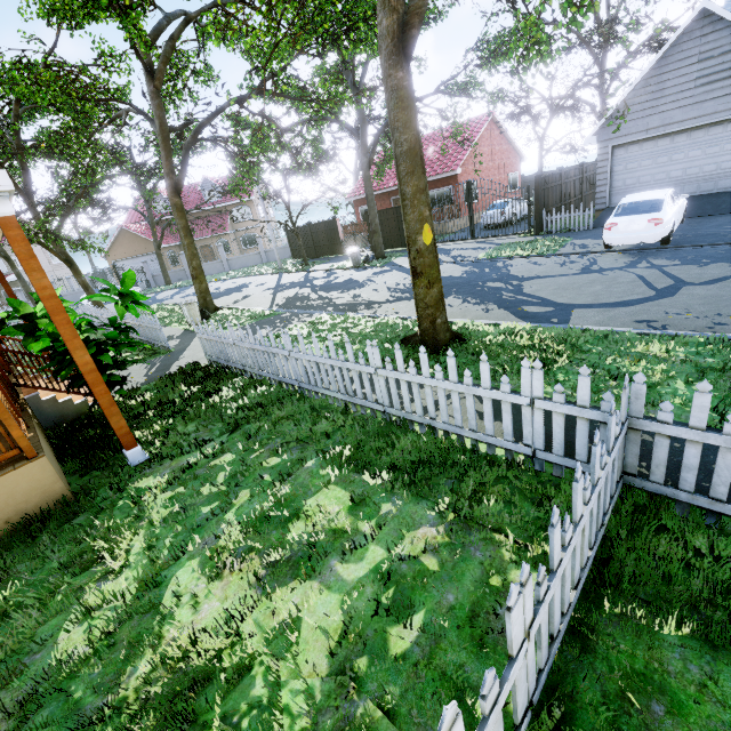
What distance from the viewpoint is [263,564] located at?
3.22 metres

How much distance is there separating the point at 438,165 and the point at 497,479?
26.1 metres

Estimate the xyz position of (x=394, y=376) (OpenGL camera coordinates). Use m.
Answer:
(0.37, -0.14, -4.61)

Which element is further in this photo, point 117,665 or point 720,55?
point 720,55

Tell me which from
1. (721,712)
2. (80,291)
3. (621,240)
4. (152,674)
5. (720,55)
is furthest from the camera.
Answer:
(80,291)

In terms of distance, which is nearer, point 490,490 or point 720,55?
point 490,490

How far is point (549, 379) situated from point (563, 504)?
2469 millimetres

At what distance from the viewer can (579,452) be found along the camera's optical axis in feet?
11.0

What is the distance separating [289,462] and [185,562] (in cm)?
149

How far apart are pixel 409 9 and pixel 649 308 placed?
6.60 m

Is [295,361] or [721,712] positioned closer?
[721,712]

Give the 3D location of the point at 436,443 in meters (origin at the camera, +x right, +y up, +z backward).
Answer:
(0.85, -0.93, -4.34)

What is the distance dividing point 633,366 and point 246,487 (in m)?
5.43

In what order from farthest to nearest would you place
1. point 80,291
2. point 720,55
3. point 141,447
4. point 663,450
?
point 80,291
point 720,55
point 141,447
point 663,450

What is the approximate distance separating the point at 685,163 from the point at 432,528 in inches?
740

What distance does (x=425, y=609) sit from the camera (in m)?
2.59

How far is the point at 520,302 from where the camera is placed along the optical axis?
30.0ft

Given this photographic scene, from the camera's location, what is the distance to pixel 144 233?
123 ft

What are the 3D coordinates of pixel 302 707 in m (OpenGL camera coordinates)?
(-0.36, -1.96, -2.09)

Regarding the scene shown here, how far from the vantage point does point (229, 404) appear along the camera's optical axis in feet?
20.4

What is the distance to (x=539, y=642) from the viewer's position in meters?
1.94

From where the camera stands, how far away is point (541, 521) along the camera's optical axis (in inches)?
120

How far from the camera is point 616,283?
29.2 ft
